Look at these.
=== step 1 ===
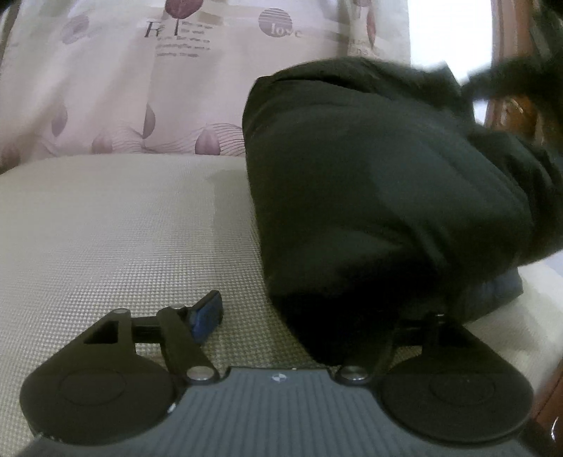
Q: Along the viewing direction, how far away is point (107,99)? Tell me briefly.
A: Close to 444 mm.
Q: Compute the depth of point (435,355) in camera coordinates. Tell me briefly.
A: That's 60 mm.
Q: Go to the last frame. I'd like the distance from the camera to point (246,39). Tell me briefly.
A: 453 mm.
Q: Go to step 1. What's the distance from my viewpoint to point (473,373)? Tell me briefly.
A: Estimated at 49 mm.
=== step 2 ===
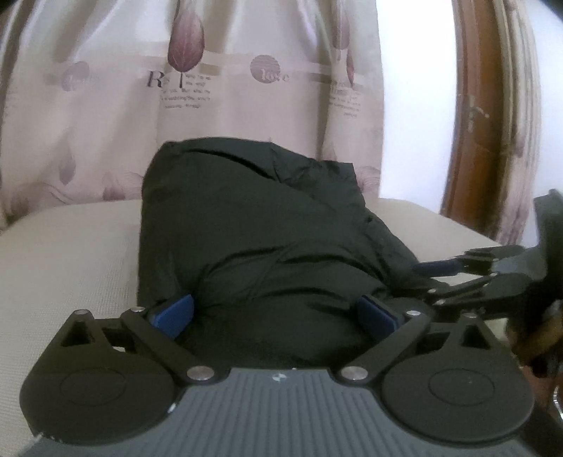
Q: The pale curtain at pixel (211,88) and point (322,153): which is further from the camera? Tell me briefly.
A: The farther one is point (322,153).
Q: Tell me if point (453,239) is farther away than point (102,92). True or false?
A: True.
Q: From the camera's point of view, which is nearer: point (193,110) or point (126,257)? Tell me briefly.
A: Looks like point (126,257).
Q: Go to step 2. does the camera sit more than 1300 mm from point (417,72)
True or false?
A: False.
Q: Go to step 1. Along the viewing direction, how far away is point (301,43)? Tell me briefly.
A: Its depth is about 491 mm.
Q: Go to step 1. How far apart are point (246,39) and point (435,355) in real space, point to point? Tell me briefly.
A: Close to 622 mm.
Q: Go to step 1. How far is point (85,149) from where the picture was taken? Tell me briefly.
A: It's about 485 mm away.
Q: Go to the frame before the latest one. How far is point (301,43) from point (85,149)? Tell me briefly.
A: It comes to 583 mm.
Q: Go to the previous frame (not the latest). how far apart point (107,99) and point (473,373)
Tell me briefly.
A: It comes to 701 mm.
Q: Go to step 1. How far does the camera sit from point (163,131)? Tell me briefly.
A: It's about 511 mm away.
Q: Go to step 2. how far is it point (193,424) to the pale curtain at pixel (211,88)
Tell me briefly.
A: My estimate is 634 mm.
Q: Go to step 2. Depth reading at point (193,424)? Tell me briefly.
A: 41 mm.
